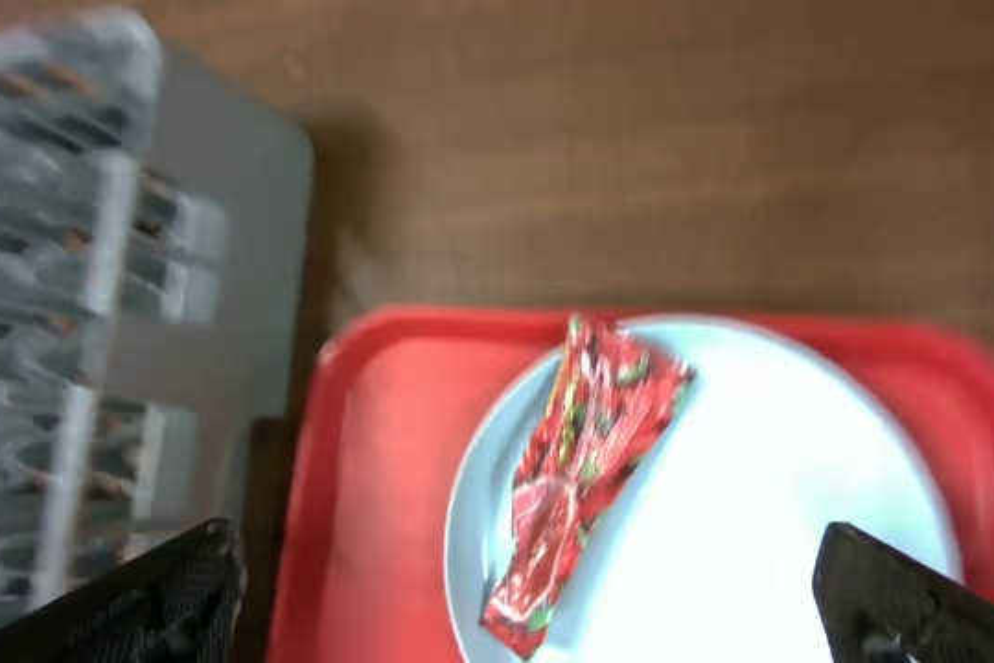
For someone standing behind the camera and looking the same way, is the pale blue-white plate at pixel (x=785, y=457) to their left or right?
right
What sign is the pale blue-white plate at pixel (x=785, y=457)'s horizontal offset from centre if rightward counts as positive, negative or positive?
positive
